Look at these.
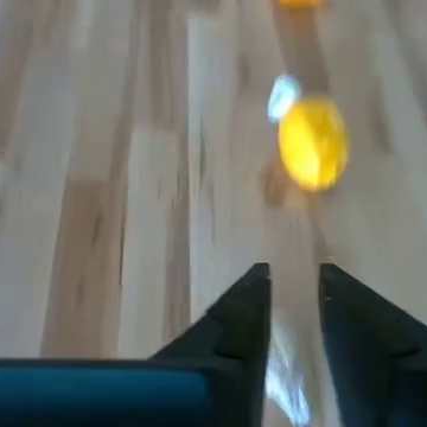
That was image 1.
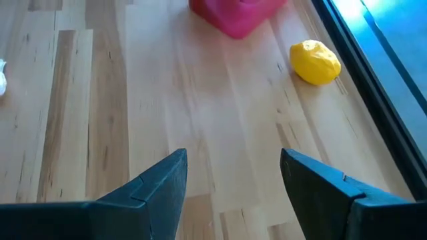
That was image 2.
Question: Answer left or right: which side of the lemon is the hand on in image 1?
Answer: left

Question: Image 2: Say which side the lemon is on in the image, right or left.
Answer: right

